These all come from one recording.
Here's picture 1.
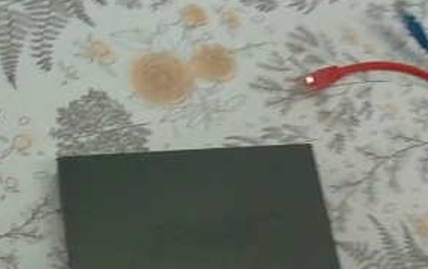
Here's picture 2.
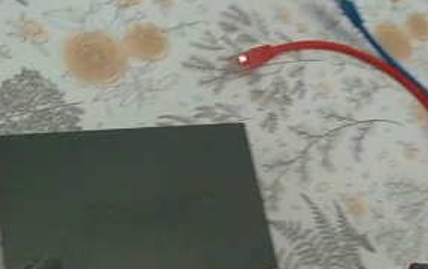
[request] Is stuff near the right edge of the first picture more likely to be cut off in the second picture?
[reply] no
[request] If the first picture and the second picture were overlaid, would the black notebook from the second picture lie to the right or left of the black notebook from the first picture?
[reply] left
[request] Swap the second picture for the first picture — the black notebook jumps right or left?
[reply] right
